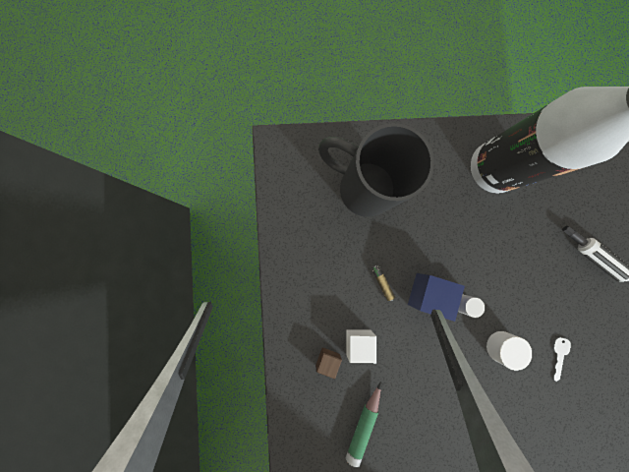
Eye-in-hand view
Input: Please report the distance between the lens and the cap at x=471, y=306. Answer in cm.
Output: roughly 35.1 cm
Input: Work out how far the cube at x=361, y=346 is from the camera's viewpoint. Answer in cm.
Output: roughly 34.1 cm
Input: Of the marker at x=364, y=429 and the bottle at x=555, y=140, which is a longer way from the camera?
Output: the marker
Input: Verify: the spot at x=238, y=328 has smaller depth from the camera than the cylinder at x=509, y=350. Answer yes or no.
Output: no
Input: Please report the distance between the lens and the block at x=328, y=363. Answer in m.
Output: roughly 0.345 m
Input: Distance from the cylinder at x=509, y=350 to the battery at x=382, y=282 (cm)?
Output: roughly 16.0 cm
